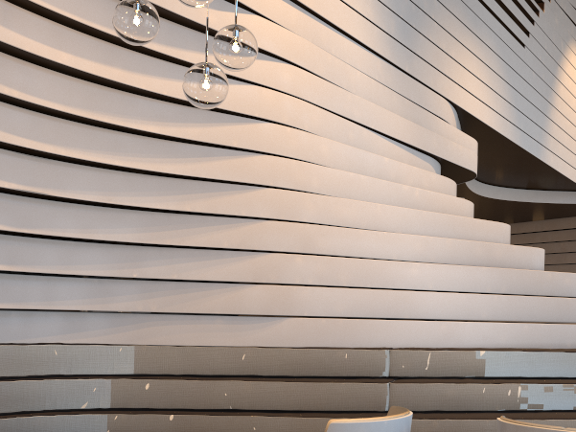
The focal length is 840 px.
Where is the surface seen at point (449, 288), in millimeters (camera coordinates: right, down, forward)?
(1028, 460, 5304)

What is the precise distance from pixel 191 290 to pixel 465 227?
6.96ft

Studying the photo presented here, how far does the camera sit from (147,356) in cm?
459

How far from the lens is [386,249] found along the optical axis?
518 centimetres

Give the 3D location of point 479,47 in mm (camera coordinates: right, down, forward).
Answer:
(1722, -1504, 7698)

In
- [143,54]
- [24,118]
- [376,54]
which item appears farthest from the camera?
[376,54]

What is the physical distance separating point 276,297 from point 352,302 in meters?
0.48

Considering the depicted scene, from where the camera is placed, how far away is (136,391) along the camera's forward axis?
4505 mm

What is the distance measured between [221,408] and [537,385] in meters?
1.84

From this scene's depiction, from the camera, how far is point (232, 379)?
4.57 metres

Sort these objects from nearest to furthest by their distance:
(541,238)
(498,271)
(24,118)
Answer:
(24,118)
(498,271)
(541,238)

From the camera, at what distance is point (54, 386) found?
14.4 feet

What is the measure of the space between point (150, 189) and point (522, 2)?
580 centimetres

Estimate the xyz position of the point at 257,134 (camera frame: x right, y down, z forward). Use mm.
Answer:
(-165, -440, 4731)

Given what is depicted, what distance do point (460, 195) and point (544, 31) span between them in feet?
8.17

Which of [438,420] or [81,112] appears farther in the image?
[438,420]

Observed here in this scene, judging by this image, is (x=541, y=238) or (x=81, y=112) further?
(x=541, y=238)

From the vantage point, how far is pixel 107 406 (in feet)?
14.7

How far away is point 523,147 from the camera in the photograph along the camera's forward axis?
29.1ft

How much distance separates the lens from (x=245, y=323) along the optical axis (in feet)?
15.5

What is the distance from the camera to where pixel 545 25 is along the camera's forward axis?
31.7 feet

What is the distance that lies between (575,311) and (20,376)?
142 inches

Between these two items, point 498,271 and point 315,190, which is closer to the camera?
point 315,190
